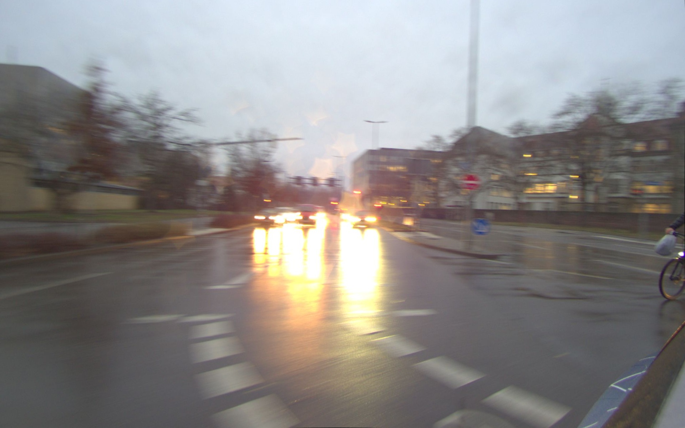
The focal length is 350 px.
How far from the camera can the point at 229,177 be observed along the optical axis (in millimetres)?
67951

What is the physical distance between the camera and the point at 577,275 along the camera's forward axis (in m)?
8.20

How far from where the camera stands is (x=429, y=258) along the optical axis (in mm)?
10871

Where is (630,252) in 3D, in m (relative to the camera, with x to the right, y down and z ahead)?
(11.01, 1.53, 13.30)

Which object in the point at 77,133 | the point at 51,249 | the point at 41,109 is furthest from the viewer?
the point at 41,109

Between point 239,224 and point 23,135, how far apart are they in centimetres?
1345

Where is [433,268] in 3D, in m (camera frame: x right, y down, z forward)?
(2.44, 1.44, 9.05)

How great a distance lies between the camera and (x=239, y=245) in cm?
1429

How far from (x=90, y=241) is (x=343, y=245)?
9.52 meters

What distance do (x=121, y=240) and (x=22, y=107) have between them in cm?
1121

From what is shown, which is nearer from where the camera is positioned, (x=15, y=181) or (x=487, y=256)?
(x=487, y=256)

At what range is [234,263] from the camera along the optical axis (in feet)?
31.5

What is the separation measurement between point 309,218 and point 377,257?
18941 mm

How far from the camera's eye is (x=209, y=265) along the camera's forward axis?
9192 mm

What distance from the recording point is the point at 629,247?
15.2 m

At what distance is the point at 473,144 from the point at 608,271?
73.7 metres

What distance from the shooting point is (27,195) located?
101 feet

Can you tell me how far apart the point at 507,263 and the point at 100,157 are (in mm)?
13439

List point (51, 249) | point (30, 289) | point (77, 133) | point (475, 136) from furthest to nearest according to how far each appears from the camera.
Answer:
point (475, 136), point (77, 133), point (51, 249), point (30, 289)

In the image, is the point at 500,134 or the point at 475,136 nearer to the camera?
the point at 500,134

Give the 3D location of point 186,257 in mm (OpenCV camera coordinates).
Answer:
(-4501, 1372, 10552)

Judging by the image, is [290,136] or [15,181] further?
[15,181]

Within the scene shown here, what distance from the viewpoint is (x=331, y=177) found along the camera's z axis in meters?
70.6
